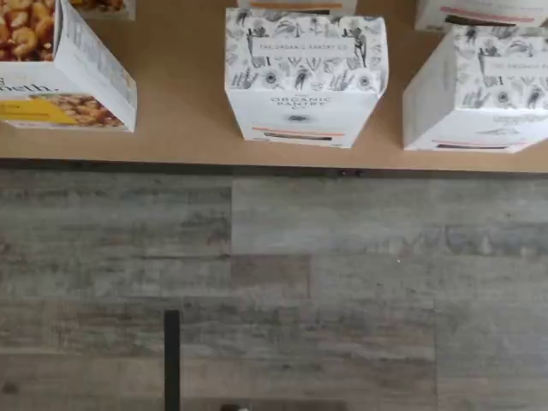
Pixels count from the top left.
How much distance separates the camera from point (342, 195), in cm?
Answer: 63.9 cm
What distance separates the open floor seen at (274, 282) from the camera, in cm?
Answer: 63.0 cm
